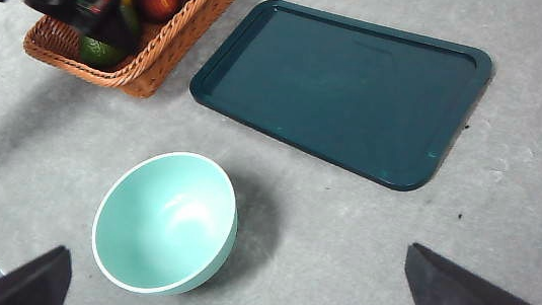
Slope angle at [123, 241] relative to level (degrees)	64°
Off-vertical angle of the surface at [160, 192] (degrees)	22°
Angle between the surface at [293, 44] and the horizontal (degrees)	0°
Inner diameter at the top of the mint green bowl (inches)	4 inches
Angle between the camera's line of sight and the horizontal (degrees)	54°
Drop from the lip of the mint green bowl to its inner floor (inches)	2 inches
